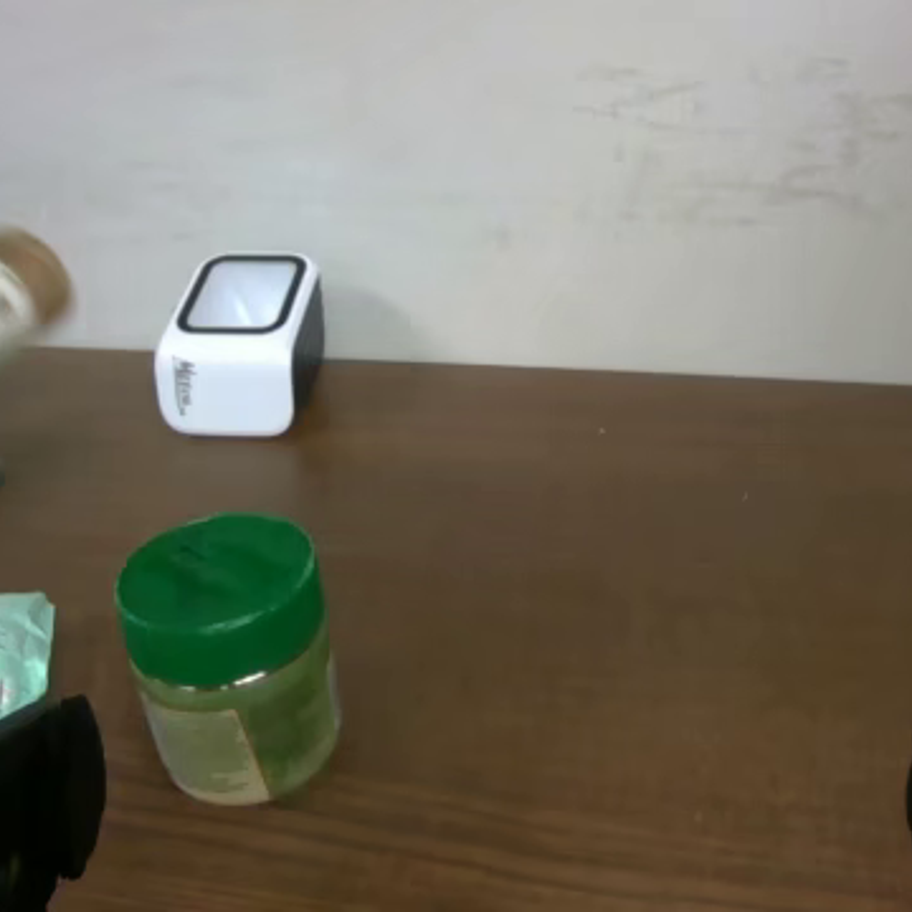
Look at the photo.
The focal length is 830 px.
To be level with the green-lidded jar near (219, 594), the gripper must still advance 5.7 in.
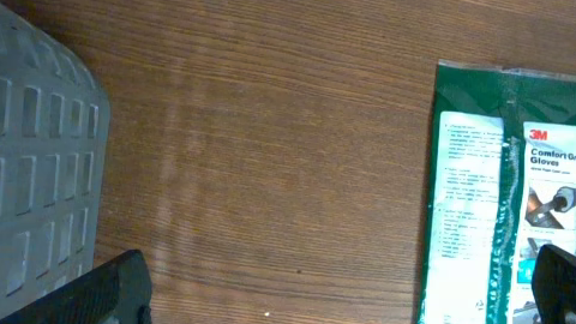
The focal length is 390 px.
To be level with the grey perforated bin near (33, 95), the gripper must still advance 4.6 in.
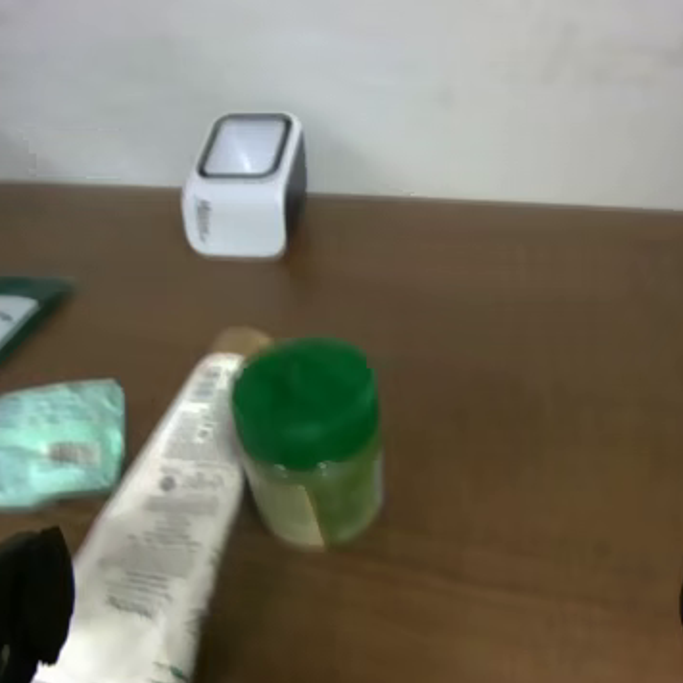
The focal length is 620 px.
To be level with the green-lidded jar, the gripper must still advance 6.5 in.
